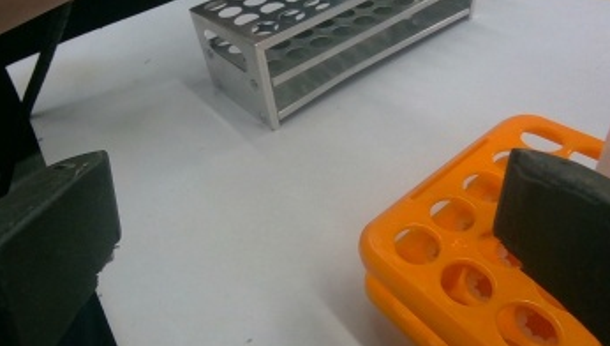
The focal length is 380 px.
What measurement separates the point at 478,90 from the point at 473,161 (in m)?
0.142

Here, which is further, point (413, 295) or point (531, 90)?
point (531, 90)

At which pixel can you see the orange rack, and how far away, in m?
[469, 279], 0.148 m

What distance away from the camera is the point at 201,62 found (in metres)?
0.390

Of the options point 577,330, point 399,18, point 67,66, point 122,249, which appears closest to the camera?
point 577,330

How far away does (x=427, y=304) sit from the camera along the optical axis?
5.54 inches

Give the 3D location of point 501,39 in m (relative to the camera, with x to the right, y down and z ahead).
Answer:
(0.175, -0.119, 0.352)

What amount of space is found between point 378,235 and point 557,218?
0.090 meters

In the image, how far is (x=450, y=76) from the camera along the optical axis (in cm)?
32.0

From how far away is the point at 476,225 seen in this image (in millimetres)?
159

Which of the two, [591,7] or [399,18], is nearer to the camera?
[399,18]

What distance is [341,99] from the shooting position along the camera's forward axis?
0.316 m

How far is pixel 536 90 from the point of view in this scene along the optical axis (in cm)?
29.6

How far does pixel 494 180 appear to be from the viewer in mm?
177

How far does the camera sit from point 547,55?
326mm

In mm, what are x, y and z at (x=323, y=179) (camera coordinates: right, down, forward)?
(12, 4, 255)

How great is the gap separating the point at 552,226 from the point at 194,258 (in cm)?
18.7

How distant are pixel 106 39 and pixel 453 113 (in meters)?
0.424
